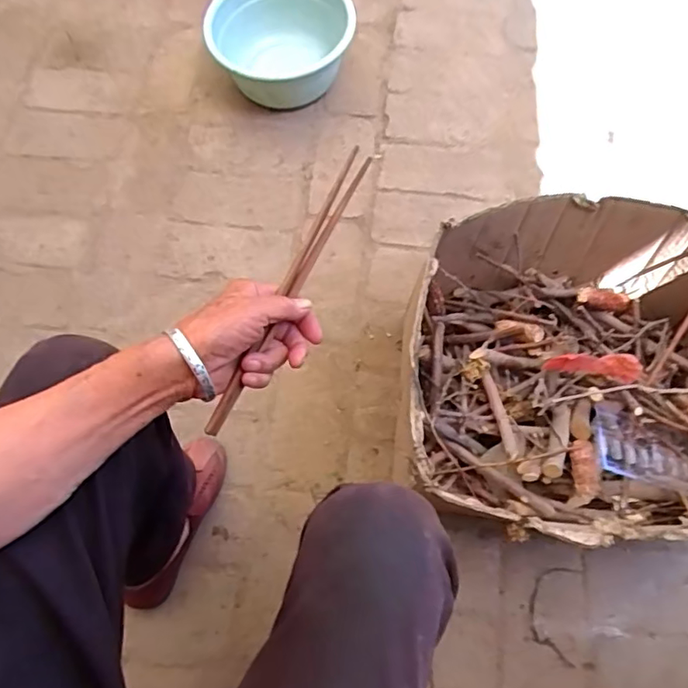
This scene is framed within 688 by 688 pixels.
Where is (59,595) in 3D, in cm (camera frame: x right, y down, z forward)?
(-20.1, 17.8, 37.3)

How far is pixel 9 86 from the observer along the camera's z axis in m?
1.121

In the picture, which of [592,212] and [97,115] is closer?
[592,212]

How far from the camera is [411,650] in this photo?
0.330 metres

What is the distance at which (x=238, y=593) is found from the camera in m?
0.752

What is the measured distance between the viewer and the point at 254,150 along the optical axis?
107.1 cm

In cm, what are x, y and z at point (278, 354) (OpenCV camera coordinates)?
(-5.2, 1.0, 43.5)

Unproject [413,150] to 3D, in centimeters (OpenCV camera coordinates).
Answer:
(13.1, -35.7, 106.0)

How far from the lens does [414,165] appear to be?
104.8 centimetres

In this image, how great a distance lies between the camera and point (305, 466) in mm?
823

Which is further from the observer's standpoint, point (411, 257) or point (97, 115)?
point (97, 115)

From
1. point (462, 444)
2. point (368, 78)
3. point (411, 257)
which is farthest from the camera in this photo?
point (368, 78)

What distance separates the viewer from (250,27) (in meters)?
1.104

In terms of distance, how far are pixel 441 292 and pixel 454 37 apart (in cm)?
62.3

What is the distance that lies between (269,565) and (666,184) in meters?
0.963

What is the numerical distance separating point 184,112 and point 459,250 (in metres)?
0.665

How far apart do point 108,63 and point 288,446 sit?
862 millimetres

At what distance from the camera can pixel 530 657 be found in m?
0.715

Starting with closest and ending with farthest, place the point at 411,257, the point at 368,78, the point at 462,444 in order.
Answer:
1. the point at 462,444
2. the point at 411,257
3. the point at 368,78

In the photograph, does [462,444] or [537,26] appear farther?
[537,26]

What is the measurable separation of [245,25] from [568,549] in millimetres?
1086

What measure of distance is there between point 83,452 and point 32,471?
0.031 metres

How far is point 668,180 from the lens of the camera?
1.033 metres
